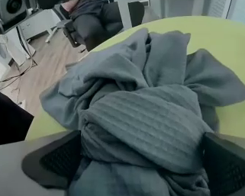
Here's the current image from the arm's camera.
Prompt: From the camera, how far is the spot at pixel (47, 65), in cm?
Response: 160

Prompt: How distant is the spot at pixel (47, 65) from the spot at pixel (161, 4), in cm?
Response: 185

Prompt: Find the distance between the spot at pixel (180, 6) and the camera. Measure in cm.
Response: 73

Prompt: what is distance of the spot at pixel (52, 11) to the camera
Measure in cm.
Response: 181

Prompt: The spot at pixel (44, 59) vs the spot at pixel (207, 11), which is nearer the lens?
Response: spot at pixel (207, 11)

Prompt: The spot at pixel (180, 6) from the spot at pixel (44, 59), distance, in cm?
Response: 211

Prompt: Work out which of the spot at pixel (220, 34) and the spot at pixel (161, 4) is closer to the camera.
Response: spot at pixel (220, 34)

